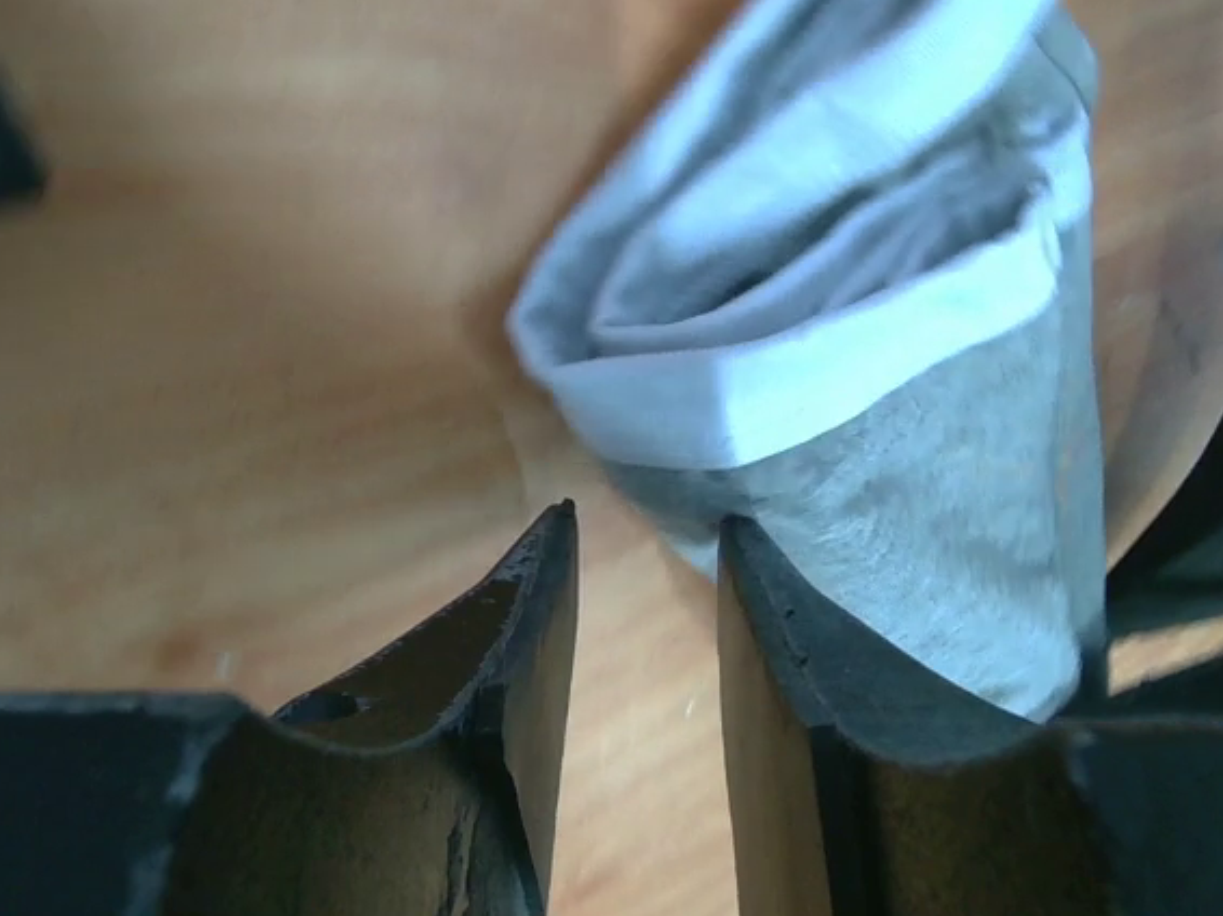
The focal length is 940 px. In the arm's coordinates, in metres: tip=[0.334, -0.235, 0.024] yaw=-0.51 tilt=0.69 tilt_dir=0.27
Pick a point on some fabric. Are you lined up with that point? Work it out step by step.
Fabric: pixel (802, 318)
Going straight down, the gripper lands at: (647, 528)
Offset right in the picture ≈ 0.023 m
Offset up in the picture ≈ 0.033 m
Picture right, in the arm's axes = (cos(yaw), sin(yaw)) = (cos(-0.51), sin(-0.51)) = (0.873, -0.488)
Picture up, in the arm's axes = (-sin(yaw), cos(yaw)) = (0.488, 0.873)
Move = offset right · picture right + offset up · picture up = 0.023 · (0.873, -0.488) + 0.033 · (0.488, 0.873) = (0.036, 0.018) m
Target = tip + move = (0.334, -0.235) + (0.036, 0.018) = (0.370, -0.217) m
Length of the move = √(0.036² + 0.018²) = 0.040 m
Lined up (within 0.02 m)? 0.040 ≥ 0.02, so no
